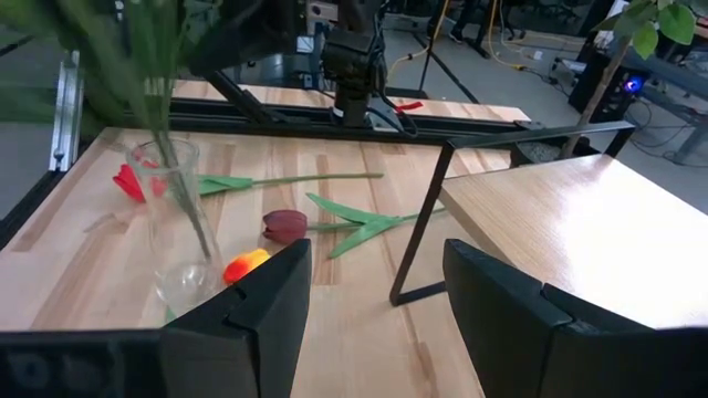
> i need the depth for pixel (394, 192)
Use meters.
around 0.485 m
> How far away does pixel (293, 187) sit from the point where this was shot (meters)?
around 0.462 m
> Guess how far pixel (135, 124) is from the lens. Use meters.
around 0.512 m
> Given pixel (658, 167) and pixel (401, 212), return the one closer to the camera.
pixel (401, 212)
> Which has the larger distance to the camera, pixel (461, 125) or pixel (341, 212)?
pixel (461, 125)
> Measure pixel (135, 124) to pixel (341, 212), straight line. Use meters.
around 0.333 m
